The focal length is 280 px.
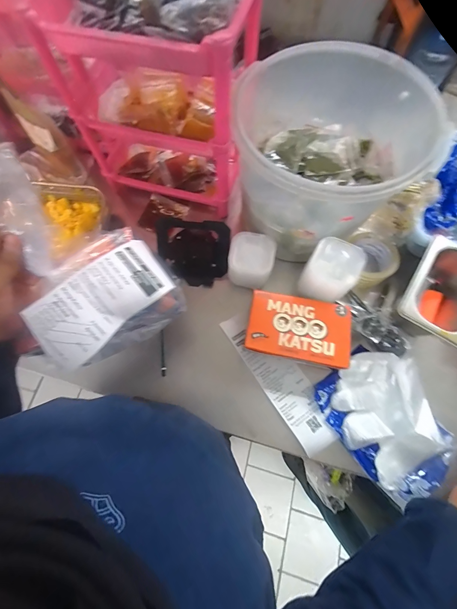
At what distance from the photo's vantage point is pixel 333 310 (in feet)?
1.699

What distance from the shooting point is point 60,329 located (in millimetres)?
283

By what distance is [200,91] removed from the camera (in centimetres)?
49.7

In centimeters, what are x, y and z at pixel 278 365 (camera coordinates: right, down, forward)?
(8.9, 11.1, 54.6)

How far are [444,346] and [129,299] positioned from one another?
61.7cm

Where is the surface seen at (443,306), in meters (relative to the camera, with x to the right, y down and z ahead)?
(0.405, 0.000, 0.567)

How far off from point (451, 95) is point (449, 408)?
2.205 meters

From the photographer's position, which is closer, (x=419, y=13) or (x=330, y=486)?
(x=330, y=486)

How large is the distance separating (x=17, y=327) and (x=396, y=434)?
0.570m

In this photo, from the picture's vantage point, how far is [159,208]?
2.097 ft

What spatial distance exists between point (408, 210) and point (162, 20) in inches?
18.96

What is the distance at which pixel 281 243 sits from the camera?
537mm

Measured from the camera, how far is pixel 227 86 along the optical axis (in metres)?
0.361

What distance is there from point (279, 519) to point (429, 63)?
2.378m

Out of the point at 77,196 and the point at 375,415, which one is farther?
the point at 77,196

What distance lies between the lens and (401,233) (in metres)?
0.563

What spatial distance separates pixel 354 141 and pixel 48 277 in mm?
574

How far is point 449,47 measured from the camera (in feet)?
4.792

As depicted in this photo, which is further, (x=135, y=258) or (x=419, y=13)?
(x=419, y=13)

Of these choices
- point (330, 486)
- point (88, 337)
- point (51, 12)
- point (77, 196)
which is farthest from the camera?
point (330, 486)

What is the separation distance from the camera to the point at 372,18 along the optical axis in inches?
71.31

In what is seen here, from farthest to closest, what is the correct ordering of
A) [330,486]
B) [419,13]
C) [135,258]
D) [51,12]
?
[419,13]
[330,486]
[51,12]
[135,258]

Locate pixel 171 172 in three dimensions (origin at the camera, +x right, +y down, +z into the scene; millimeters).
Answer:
(-132, -303, 618)
